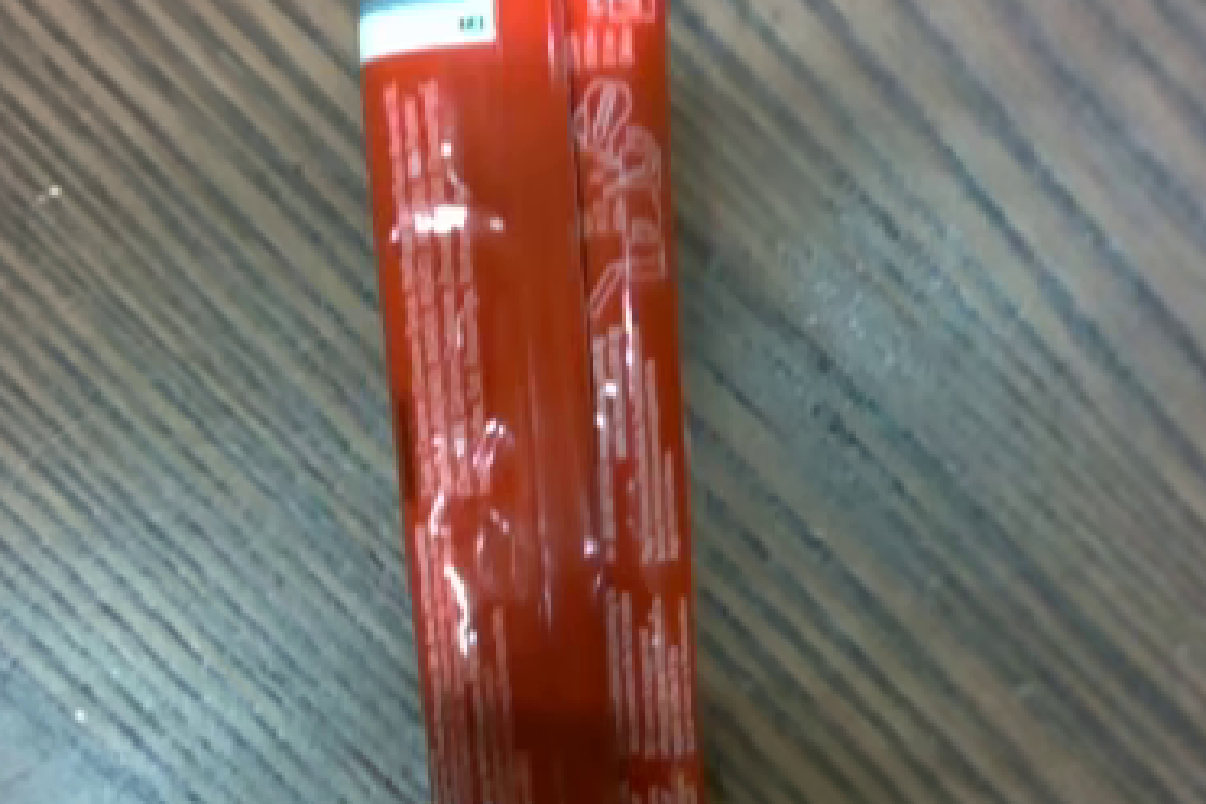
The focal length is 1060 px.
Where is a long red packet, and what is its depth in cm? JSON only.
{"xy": [510, 4], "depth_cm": 9.5}
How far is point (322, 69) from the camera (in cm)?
10.9
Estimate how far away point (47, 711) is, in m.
0.124
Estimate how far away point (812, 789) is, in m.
0.116
